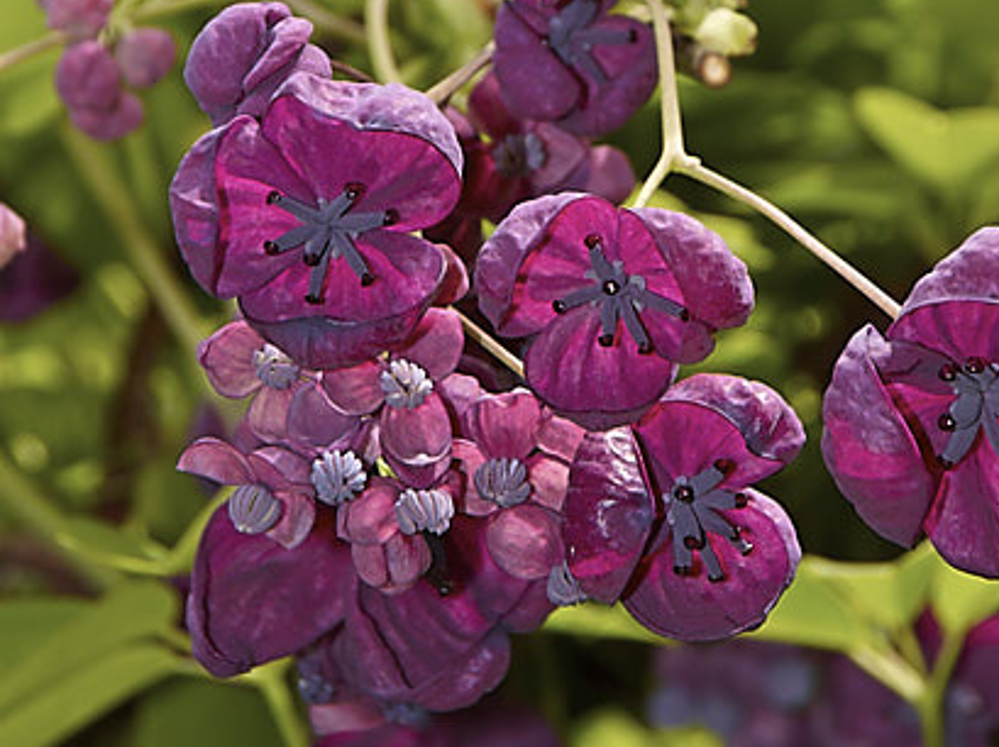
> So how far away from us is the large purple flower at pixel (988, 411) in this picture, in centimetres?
around 22.5 cm
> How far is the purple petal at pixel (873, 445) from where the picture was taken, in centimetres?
around 22.1 cm
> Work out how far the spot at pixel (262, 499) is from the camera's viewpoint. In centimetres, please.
around 22.6 cm
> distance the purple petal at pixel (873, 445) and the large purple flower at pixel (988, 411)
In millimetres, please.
around 10 mm
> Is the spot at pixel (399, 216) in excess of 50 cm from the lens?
no
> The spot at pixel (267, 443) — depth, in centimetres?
around 22.8 cm
